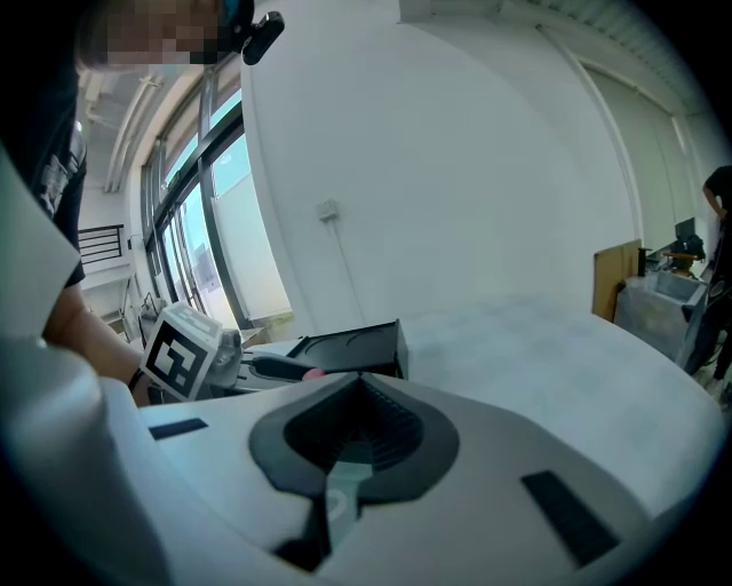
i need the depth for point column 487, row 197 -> approximately 568 mm
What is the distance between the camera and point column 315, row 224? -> approximately 766 mm
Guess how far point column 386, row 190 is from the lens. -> approximately 660 mm
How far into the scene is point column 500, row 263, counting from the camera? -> approximately 620 mm
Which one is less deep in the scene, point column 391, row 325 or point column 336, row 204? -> point column 391, row 325
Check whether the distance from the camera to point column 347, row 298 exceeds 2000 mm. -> nope
